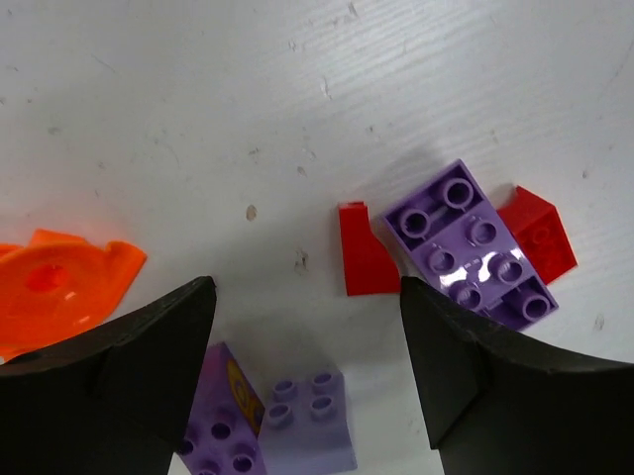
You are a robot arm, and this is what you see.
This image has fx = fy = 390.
Q1. Express, in the camera's frame, the shift needed to bring the red lego at pixel (x=531, y=218) to the location of the purple brick at pixel (x=446, y=225): left/right, up/down, forward/back.
A1. Left 1.2 in, down 0.1 in, back 0.1 in.

Q2. Quick check: is the red lego at pixel (x=531, y=218) more than 1.1 in wide? Write 1 for yes and 0 for no.
A2. 0

